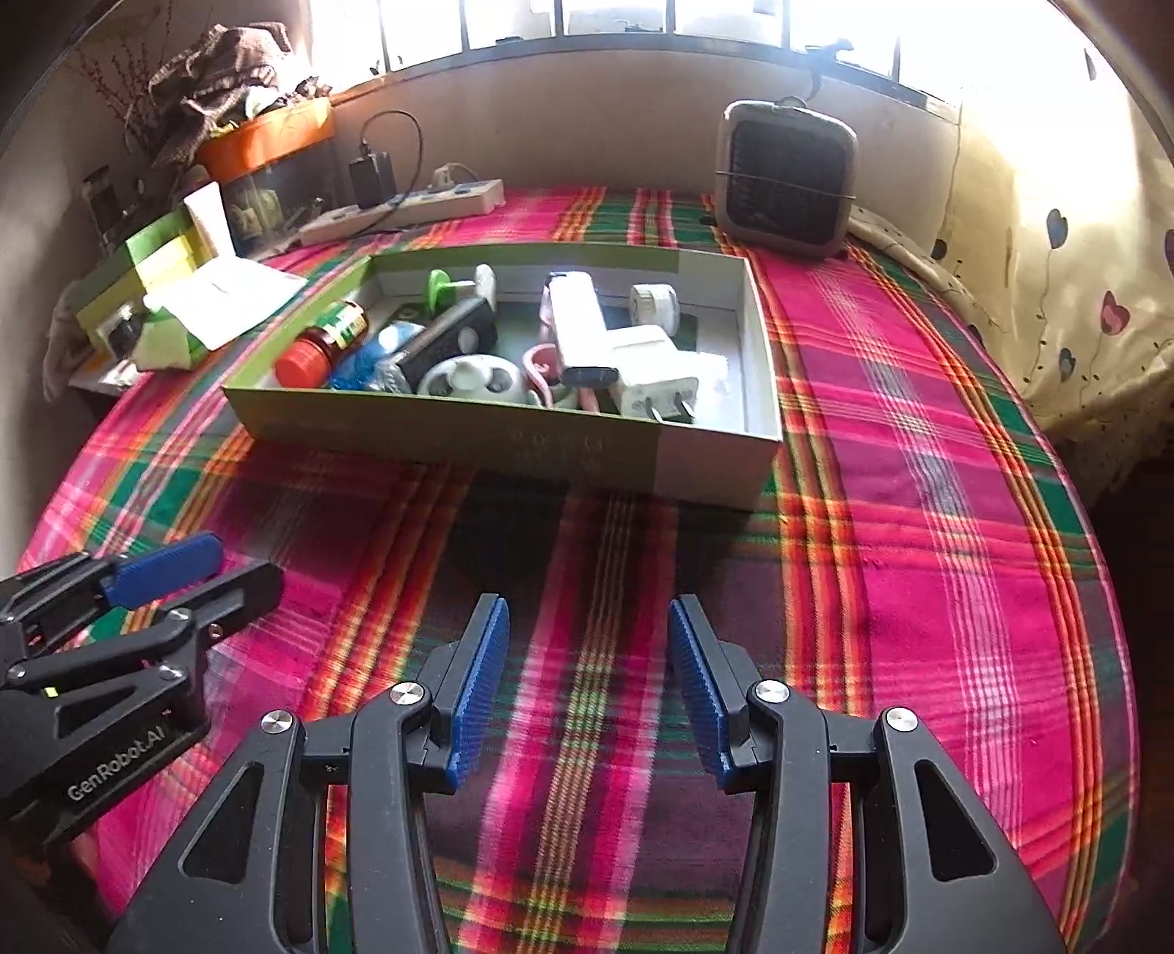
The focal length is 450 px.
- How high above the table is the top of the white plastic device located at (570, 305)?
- Approximately 4 cm.
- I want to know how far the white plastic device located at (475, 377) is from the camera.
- Approximately 17 cm.
